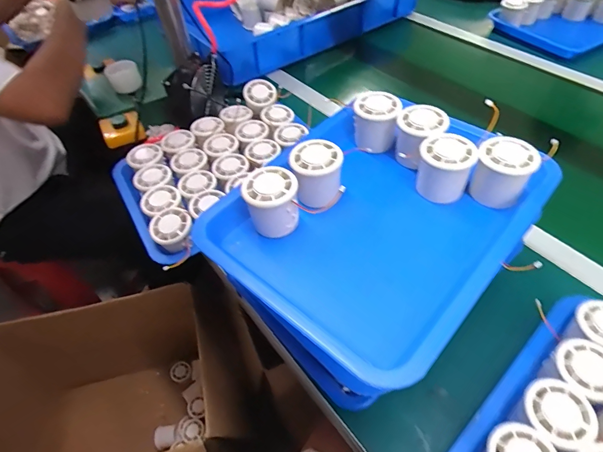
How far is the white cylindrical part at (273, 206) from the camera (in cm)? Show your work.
Opposite edges: (269, 166), (269, 238)
Real size ≈ 7.8 cm
Size in pixels = 238 - 166 = 72 px
Focal length ≈ 380 px
Depth = focal length * real size / size in pixels = 380 * 7.8 / 72 = 41.2 cm
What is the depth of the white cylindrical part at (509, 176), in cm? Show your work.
Opposite edges: (515, 138), (494, 208)
Real size ≈ 7.9 cm
Size in pixels = sqrt((515 - 494)^2 + (208 - 138)^2) = 73 px
Depth = focal length * real size / size in pixels = 380 * 7.9 / 73 = 41.1 cm
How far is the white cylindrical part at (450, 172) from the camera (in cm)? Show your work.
Opposite edges: (445, 132), (445, 204)
Real size ≈ 8.0 cm
Size in pixels = 204 - 132 = 72 px
Depth = focal length * real size / size in pixels = 380 * 8.0 / 72 = 42.2 cm
